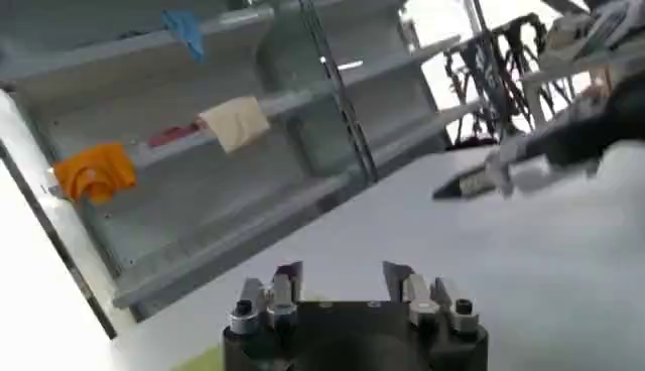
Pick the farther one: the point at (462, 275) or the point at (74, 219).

The farther one is the point at (74, 219).

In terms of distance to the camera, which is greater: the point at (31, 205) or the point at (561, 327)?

That's the point at (31, 205).

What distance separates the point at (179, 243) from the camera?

It's about 1314 mm away.

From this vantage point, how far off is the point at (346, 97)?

Its depth is about 1236 mm.

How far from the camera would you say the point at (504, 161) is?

About 230 mm from the camera.

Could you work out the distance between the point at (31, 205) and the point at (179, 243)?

Just about 558 mm.

